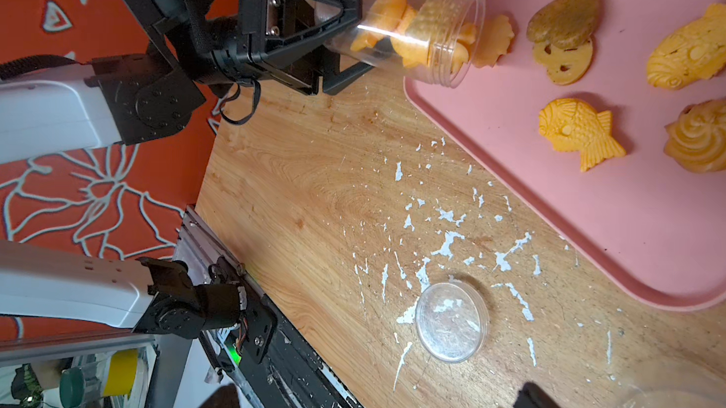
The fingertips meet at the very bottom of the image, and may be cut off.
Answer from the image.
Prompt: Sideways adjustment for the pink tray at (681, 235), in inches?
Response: Right: 7.5 in.

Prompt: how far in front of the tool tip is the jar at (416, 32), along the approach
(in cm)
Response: 21.5 cm.

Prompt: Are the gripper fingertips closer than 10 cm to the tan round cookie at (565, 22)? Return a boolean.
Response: False

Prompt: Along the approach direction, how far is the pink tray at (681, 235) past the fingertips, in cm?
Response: 12.1 cm.

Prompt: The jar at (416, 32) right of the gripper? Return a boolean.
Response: True

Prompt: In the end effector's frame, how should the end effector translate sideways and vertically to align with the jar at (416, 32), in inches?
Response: Right: 1.0 in; up: 3.5 in.

